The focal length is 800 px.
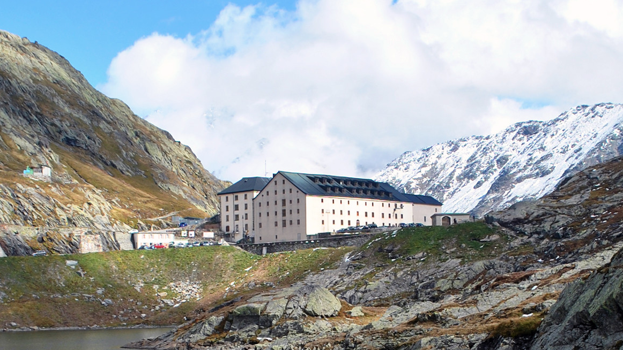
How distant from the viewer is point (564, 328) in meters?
64.1

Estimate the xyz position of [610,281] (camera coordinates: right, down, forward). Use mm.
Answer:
(24003, 8589, 63107)

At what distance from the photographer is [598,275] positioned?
6645 cm

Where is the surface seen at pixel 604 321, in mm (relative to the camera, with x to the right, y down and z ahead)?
(22643, 11330, 60629)

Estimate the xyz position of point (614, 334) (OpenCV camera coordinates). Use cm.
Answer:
(2307, 1214, 5965)

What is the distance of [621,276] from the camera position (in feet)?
202

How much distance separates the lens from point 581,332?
62.7m

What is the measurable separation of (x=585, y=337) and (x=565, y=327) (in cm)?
224

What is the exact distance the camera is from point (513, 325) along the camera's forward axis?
7233 centimetres

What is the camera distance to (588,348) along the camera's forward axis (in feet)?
201

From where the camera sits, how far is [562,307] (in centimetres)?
6797

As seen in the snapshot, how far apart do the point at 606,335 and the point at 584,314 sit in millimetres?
2867

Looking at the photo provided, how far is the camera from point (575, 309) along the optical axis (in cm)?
6510

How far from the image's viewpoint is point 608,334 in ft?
197
